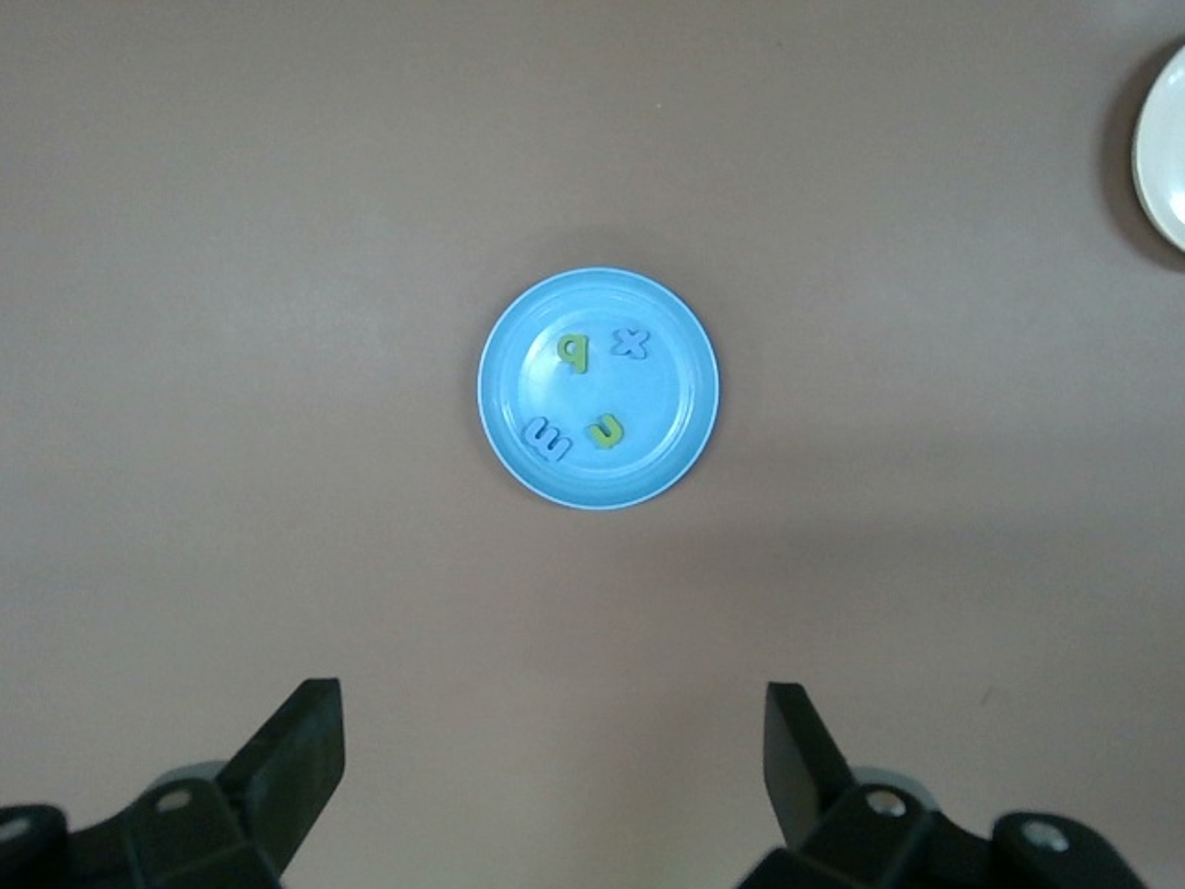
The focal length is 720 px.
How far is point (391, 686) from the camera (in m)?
0.65
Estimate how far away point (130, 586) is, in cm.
63.3
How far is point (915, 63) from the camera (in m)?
0.59
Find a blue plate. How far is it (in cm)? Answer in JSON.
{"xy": [598, 378], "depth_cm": 61.3}
